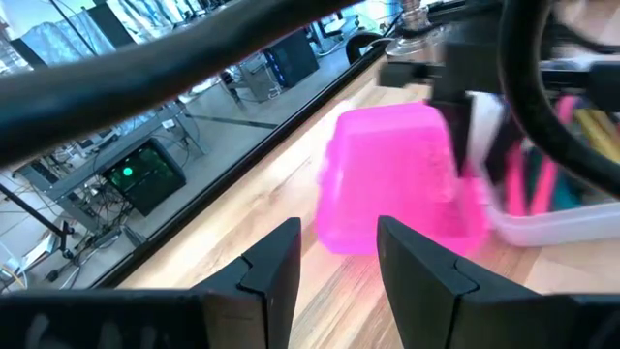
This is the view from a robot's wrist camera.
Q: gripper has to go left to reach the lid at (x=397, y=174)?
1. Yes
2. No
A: 2
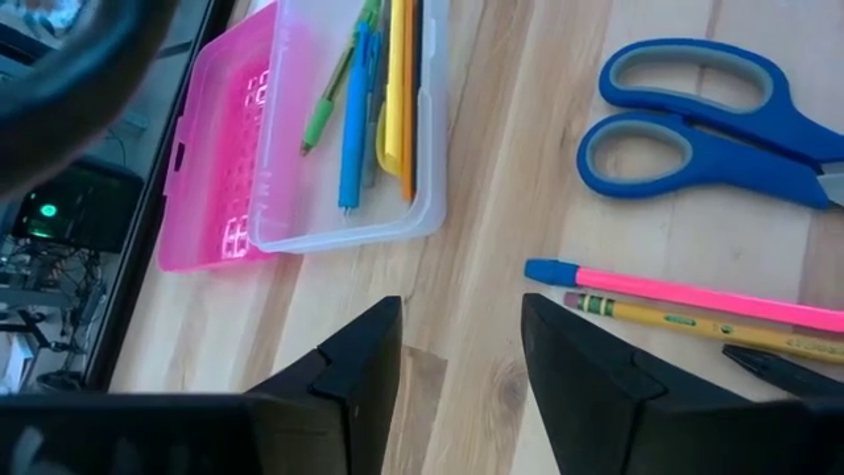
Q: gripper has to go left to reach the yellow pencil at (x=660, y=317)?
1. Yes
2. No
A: 2
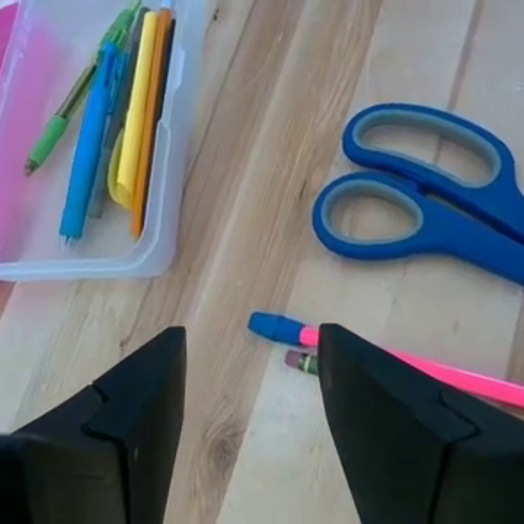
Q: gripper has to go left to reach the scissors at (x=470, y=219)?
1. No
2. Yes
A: 1
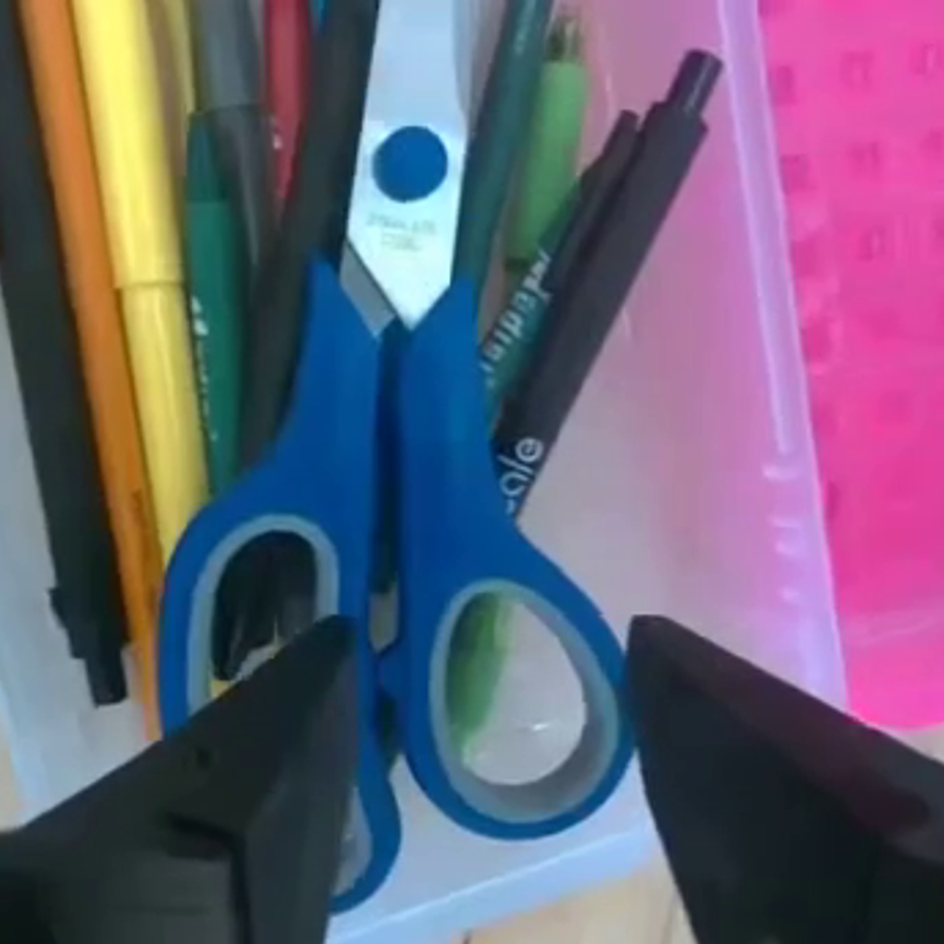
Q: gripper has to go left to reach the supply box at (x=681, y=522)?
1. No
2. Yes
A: 1
